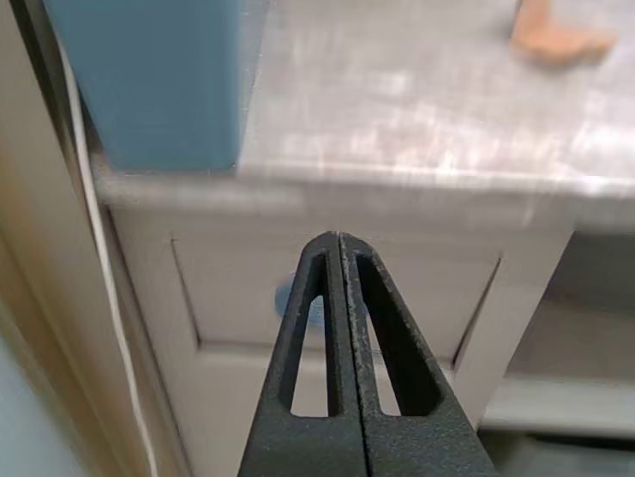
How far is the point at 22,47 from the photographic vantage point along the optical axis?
0.33 metres

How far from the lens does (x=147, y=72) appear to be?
345mm

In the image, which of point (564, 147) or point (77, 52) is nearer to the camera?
point (77, 52)

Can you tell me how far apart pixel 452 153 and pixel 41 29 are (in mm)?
296

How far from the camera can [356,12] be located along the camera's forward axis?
0.64 metres

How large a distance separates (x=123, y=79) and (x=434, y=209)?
0.784 ft

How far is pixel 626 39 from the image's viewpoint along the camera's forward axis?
60.1 cm

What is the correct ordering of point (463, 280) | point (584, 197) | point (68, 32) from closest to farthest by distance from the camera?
point (68, 32), point (584, 197), point (463, 280)

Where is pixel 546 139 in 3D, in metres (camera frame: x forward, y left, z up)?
(0.460, -0.181, 0.078)

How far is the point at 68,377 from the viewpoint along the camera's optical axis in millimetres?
575

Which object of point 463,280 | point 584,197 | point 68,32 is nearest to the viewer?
point 68,32

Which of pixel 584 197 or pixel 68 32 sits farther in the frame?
pixel 584 197

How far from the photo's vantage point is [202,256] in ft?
1.76

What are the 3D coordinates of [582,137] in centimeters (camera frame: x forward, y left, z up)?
(46.3, -21.1, 8.0)

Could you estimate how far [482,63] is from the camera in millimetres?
556

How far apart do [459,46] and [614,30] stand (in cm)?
17.8

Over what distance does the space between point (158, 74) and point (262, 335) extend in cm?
37.2

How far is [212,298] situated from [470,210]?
291mm

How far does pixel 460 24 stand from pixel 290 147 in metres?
0.30

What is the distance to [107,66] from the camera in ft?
1.12

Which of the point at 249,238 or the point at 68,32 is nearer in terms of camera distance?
the point at 68,32

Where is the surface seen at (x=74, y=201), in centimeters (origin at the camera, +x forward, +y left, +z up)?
(42.1, 18.6, 2.9)

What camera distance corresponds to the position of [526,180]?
0.42 metres
